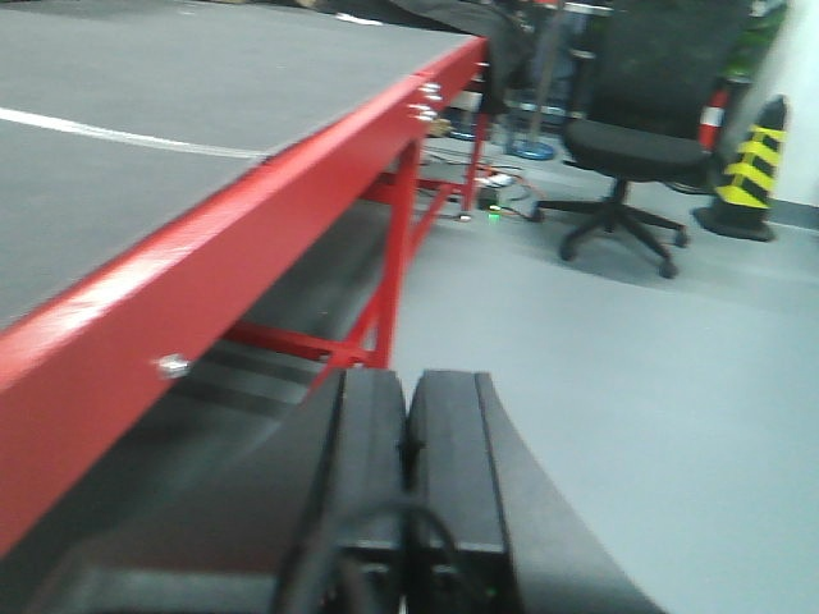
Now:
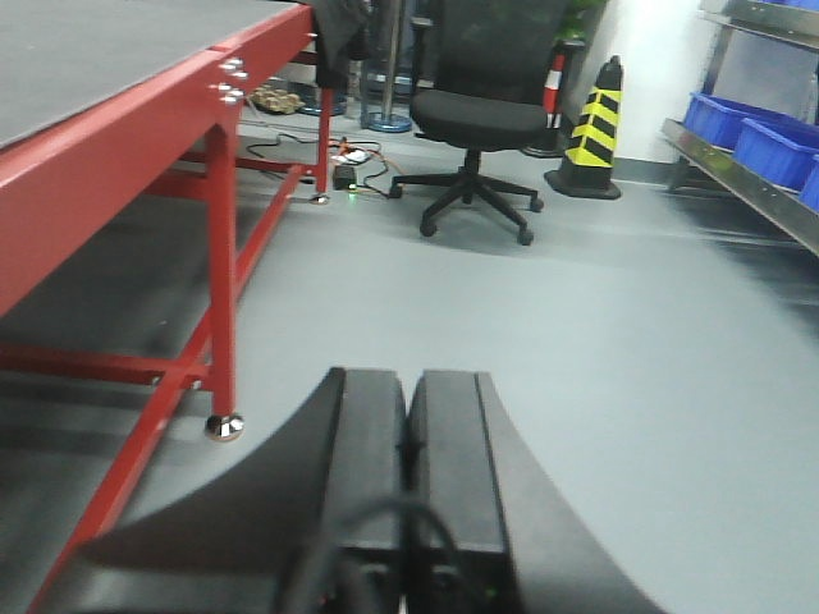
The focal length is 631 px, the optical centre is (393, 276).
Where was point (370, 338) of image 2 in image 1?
[504, 348]
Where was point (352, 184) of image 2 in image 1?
[494, 206]
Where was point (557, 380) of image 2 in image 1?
[688, 410]
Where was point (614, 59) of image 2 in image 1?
[779, 98]
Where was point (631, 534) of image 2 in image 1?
[751, 560]
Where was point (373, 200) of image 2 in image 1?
[514, 222]
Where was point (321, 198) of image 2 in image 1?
[464, 216]
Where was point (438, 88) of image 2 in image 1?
[591, 119]
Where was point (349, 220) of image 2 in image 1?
[490, 239]
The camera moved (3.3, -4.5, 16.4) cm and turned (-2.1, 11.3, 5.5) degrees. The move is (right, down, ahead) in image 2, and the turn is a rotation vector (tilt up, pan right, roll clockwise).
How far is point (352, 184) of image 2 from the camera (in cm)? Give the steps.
Same point in image 1: (494, 206)
Lens distortion: small
Corrected for the turn = (494, 206) rotated by (2.1, -11.3, -5.5) degrees = (361, 180)
Shift in x = 361 - 352 = 9 px, too small to triangulate
Depth by eye ≈ 290.5 cm
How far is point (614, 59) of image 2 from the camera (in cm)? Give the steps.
Same point in image 1: (779, 98)
Lens distortion: small
Corrected for the turn = (779, 98) rotated by (2.1, -11.3, -5.5) degrees = (610, 62)
Shift in x = 610 - 614 = -4 px, too small to triangulate
Depth by eye ≈ 323.0 cm
